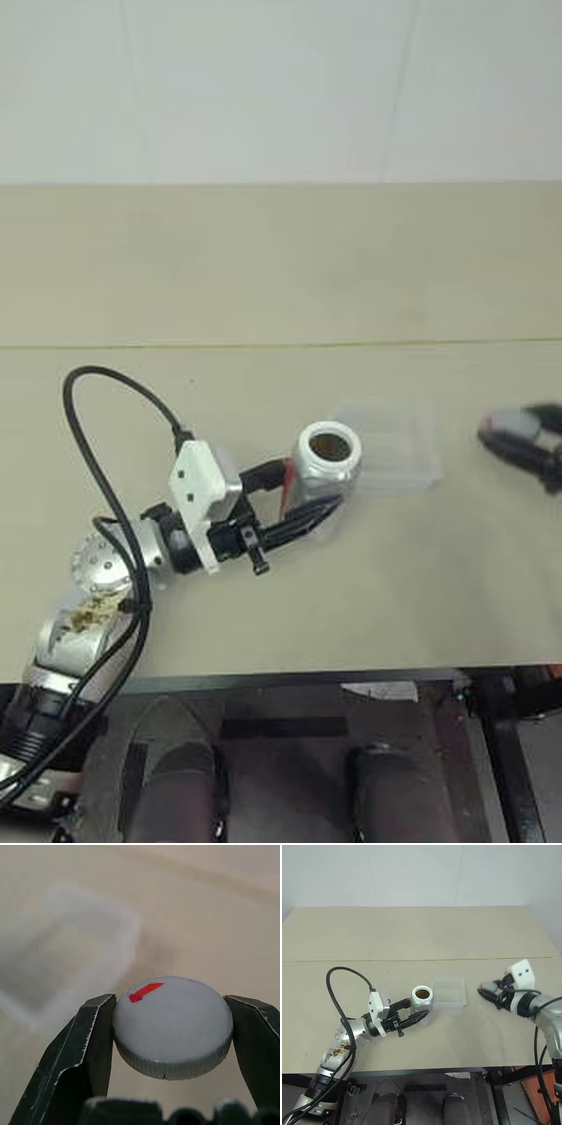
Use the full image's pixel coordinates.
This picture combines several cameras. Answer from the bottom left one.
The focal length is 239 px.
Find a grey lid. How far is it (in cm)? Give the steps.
Location: (173, 1025)
Edges: (113, 1028), (233, 1028)
Apparent span = 233 - 113 = 120 px
Real span ≈ 4.4 cm
Depth = focal length * real span / apparent span = 239 * 4.4 / 120 = 8.8 cm
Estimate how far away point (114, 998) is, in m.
0.099
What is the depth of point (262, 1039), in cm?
7.1
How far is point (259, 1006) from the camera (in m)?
0.077
